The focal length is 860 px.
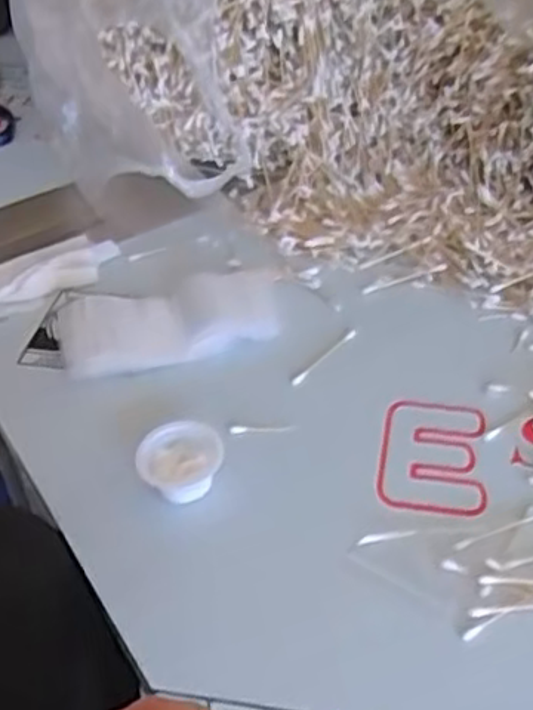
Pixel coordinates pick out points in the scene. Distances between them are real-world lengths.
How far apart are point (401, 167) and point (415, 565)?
41.8 centimetres

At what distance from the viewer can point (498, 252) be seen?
0.700 meters

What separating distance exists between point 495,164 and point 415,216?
8.9 centimetres

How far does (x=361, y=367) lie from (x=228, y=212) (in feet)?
0.739

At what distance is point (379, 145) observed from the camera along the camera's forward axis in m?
0.805

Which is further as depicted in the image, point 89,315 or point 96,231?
point 96,231

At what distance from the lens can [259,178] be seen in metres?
0.814

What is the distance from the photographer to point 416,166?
2.612ft

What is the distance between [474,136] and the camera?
30.27 inches

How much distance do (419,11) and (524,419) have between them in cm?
41.3

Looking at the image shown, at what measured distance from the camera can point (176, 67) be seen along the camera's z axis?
73.4cm

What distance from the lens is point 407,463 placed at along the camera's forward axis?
1.889ft

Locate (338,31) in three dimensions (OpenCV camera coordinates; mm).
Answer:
(67, -301, 780)

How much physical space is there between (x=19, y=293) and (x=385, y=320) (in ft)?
0.970

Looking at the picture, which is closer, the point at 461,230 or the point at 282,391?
the point at 282,391

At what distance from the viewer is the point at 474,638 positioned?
0.486 m

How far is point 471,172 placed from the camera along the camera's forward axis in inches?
29.91

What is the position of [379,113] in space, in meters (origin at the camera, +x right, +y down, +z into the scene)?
(0.107, -0.228, 0.794)

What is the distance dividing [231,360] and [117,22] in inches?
13.01

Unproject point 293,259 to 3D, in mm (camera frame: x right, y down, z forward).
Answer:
(23, -81, 725)

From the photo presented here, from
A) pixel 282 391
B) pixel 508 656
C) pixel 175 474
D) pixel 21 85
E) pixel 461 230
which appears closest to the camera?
pixel 508 656

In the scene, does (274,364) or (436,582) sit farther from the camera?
(274,364)

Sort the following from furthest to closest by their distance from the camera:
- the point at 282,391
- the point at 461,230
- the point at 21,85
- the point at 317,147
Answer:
the point at 21,85, the point at 317,147, the point at 461,230, the point at 282,391
